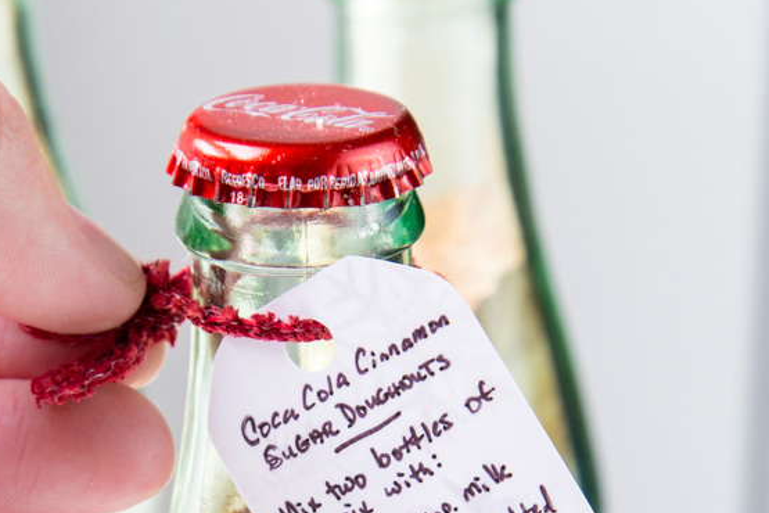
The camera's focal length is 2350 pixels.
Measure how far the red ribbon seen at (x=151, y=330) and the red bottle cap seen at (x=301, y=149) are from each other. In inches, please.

1.6 in or so.

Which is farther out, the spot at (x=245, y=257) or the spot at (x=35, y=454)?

That would be the spot at (x=35, y=454).

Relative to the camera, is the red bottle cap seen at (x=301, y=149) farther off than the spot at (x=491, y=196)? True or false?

false

